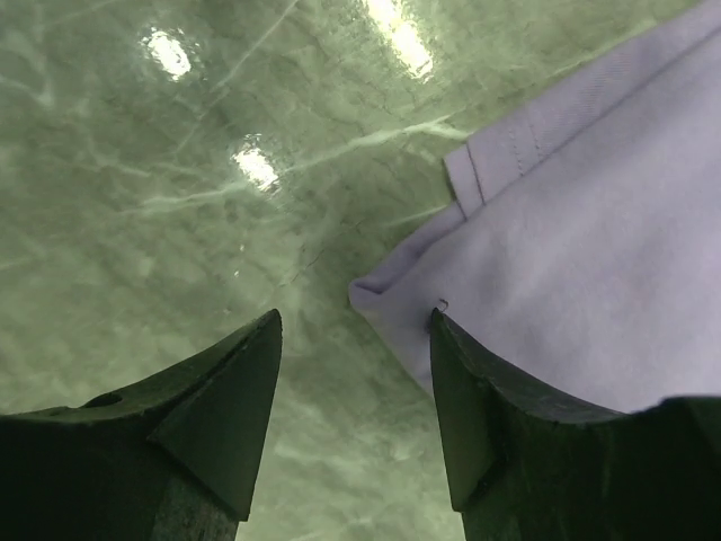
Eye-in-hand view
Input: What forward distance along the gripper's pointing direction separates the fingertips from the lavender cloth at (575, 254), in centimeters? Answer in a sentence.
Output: The along-axis distance from the fingertips to the lavender cloth at (575, 254) works out to 2.4 centimeters.
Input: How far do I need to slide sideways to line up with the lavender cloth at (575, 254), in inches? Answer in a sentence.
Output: The left/right gap between the gripper fingers and the lavender cloth at (575, 254) measures 3.1 inches to the right.
